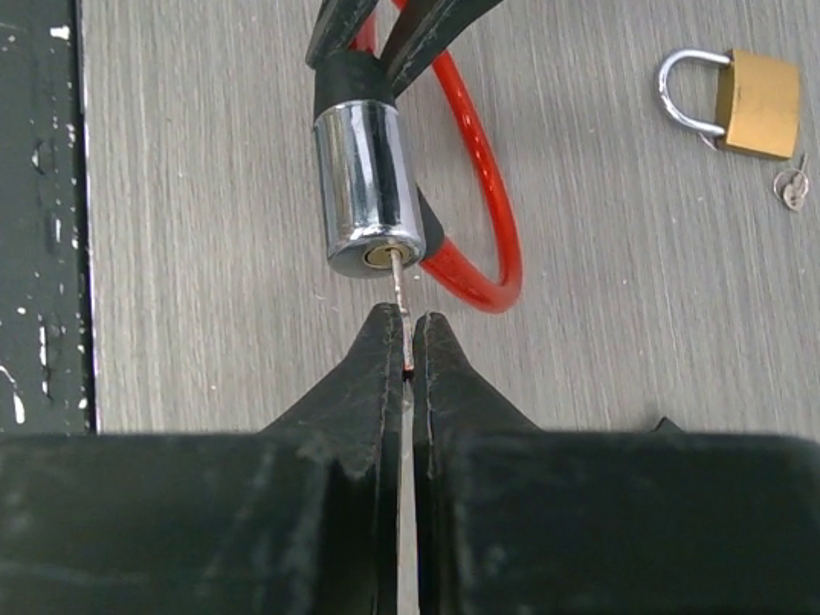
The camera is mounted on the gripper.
> Suppose you skip the brass padlock except when it is nearer the camera than the cylinder at [370, 188]. Do you skip the brass padlock?
yes
> After turning the image 90 degrees counterclockwise, is the brass padlock above or below the cylinder at [370, 188]?
above
> If the cylinder at [370, 188] and the brass padlock swapped places, would the cylinder at [370, 188] end up farther left in the picture?
no
> Holding which one near the lens would still let the robot see more of the scene, the brass padlock or the cylinder at [370, 188]?
the cylinder
> Would the cylinder at [370, 188] slide through a gap that the brass padlock only barely fits through?
yes
